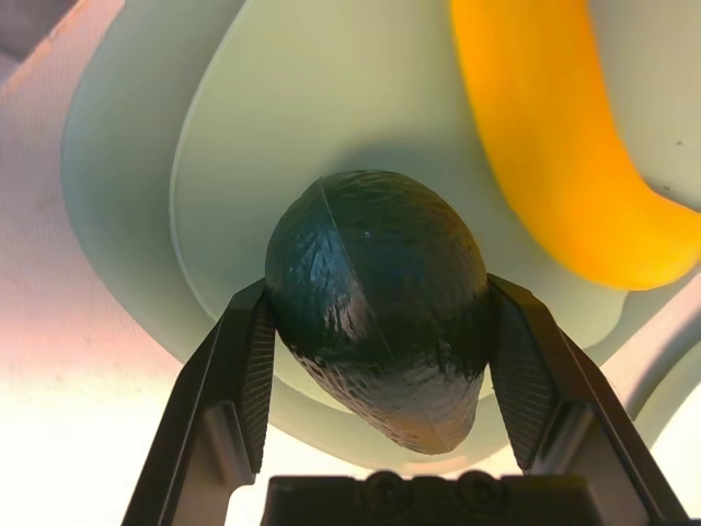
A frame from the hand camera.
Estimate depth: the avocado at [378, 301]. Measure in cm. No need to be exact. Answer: 10 centimetres
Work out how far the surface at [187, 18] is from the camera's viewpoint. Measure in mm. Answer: 124 millimetres
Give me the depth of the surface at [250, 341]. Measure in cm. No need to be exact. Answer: 10 centimetres
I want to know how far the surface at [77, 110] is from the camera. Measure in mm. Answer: 127 millimetres
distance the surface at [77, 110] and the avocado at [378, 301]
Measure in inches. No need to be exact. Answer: 4 inches
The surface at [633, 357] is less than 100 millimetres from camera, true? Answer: no
